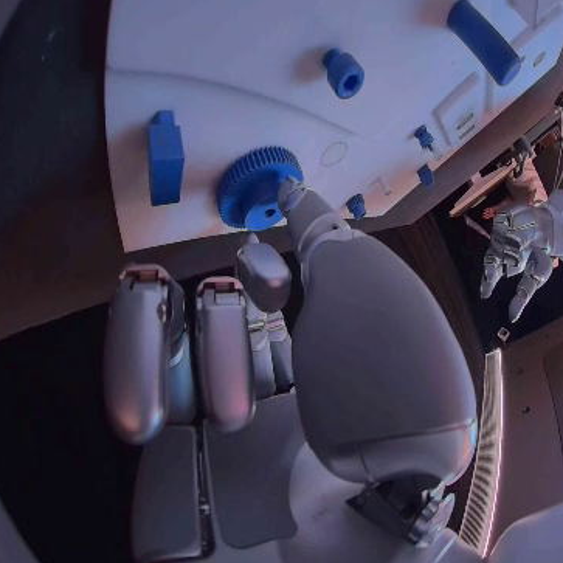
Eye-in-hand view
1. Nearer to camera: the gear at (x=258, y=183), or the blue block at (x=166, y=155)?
The blue block
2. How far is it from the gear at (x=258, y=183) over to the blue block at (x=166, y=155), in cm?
~6.6 centimeters
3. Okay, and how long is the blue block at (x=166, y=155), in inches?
~1.3 inches
